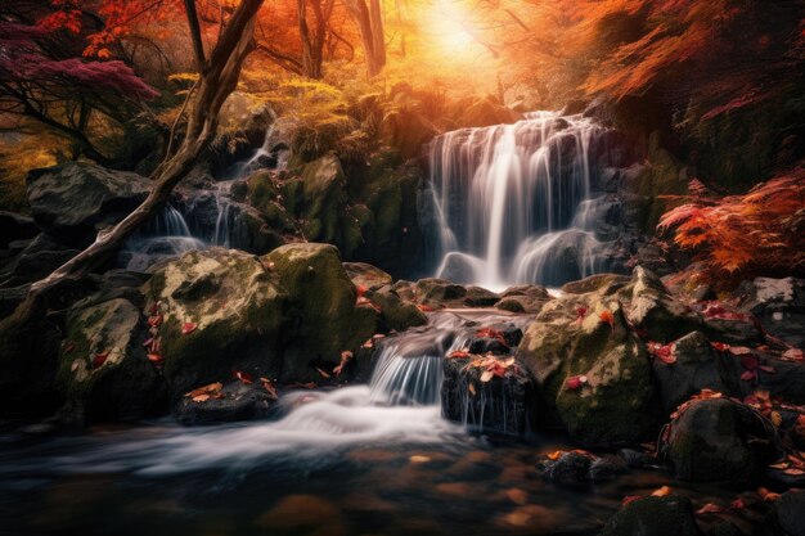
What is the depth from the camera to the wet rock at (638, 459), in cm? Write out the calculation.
Opposite edges: (617, 455), (655, 461)
Real span across the view ≈ 33.4 cm
Span in the image = √((655 - 617)² + (461 - 455)²) = 38 px
Focal length ≈ 460 px
Distance = focal length × real span / span in the image = 460 × 33.4 / 38 = 404.3 cm
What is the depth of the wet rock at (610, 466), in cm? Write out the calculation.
Opposite edges: (589, 476), (627, 465)
Real span across the view ≈ 33.6 cm
Span in the image = √((627 - 589)² + (476 - 465)²) = 40 px
Distance = focal length × real span / span in the image = 460 × 33.6 / 40 = 386.4 cm
